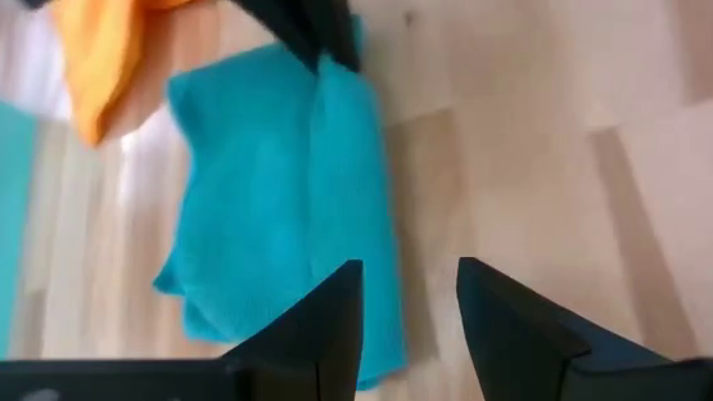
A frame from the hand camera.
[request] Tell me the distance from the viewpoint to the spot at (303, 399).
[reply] Roughly 5.0 centimetres
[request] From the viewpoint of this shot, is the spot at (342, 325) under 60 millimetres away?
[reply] Nope
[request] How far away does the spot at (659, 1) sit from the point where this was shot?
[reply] Roughly 14.2 centimetres
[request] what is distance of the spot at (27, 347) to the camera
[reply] Roughly 29.3 centimetres
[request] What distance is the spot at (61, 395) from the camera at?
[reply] Roughly 3.6 centimetres
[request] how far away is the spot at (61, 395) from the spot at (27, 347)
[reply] Roughly 33.8 centimetres
